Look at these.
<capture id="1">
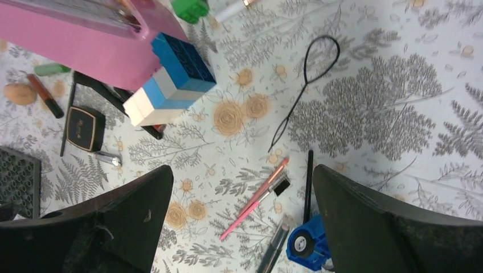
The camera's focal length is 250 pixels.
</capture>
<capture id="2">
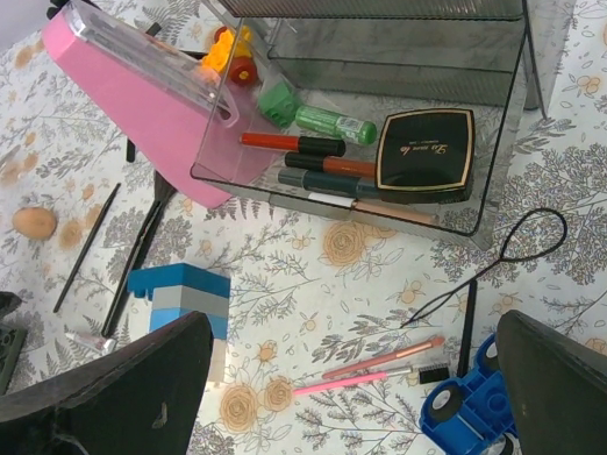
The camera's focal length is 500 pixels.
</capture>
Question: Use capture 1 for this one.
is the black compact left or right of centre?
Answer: Left.

